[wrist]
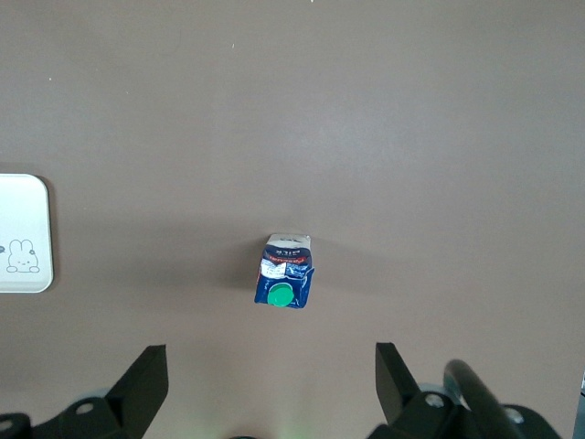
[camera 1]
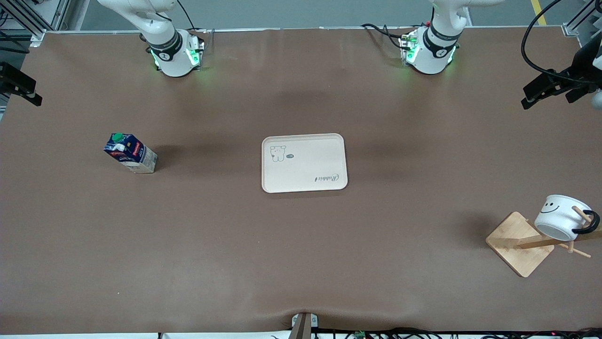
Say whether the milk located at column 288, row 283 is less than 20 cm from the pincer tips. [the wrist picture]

no

